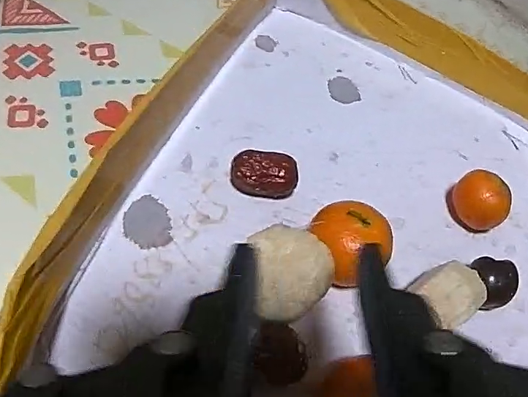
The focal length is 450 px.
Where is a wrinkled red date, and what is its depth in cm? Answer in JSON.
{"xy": [257, 173], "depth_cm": 19.8}
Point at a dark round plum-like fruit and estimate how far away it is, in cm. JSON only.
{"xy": [281, 355], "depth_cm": 14.4}
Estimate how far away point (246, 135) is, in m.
0.229
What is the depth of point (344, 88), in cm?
27.9
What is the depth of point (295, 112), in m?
0.252
